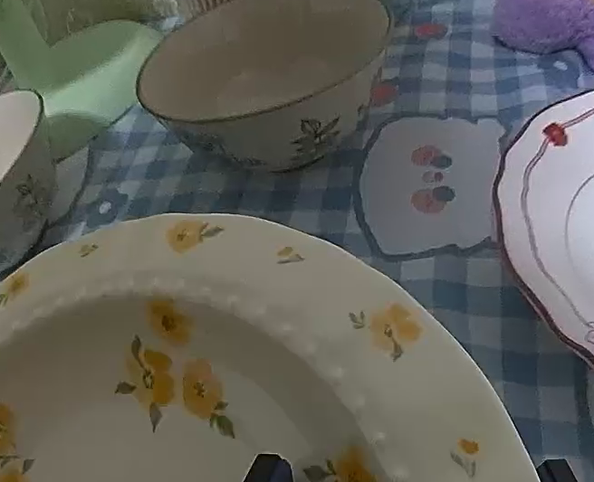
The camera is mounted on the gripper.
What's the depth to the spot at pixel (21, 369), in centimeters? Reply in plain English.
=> The depth of the spot at pixel (21, 369) is 14.8 cm.
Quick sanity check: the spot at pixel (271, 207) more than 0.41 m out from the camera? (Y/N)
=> N
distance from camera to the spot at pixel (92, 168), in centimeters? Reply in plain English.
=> In this image, the depth of the spot at pixel (92, 168) is roughly 34.7 cm.
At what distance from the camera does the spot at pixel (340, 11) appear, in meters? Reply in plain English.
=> The spot at pixel (340, 11) lies at roughly 0.278 m from the camera.
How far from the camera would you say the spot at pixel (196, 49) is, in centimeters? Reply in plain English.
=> Looking through the camera, the spot at pixel (196, 49) is about 29.1 cm away.
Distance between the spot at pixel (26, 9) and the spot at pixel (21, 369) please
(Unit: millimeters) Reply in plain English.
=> The 3D distance between the spot at pixel (26, 9) and the spot at pixel (21, 369) comes to 322 mm.
